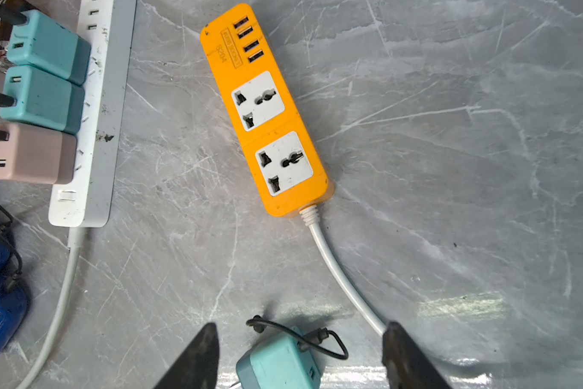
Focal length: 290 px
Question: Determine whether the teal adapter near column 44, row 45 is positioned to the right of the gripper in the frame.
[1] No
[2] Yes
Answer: 1

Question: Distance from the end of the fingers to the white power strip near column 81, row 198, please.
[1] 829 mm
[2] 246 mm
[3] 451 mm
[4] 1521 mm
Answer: 2

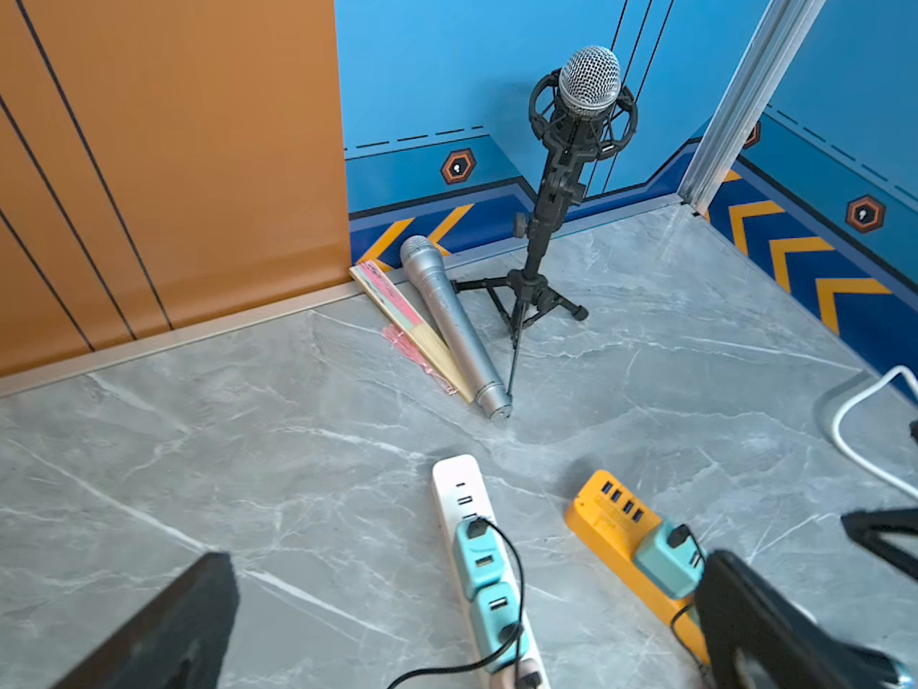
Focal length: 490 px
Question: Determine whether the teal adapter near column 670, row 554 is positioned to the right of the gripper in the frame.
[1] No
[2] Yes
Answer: 2

